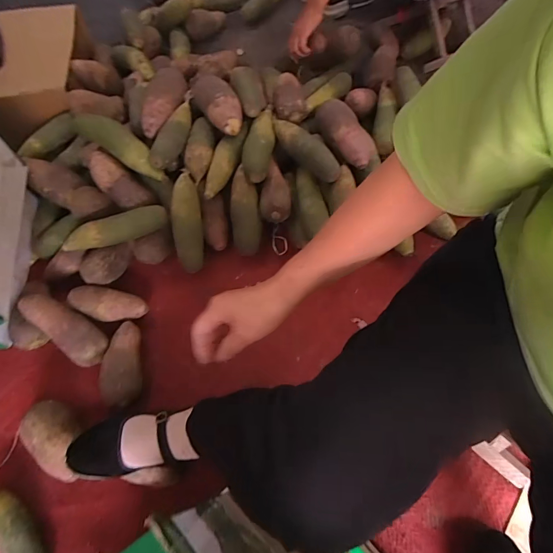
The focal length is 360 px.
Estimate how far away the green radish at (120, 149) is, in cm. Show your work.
Opposite edges: (74, 116), (165, 176)
Actual span ≈ 22.3 cm
Span in pixels = √((165 - 74)² + (176 - 116)²) = 109 px
Distance = focal length · actual span / span in pixels = 360 · 22.3 / 109 = 73.7 cm
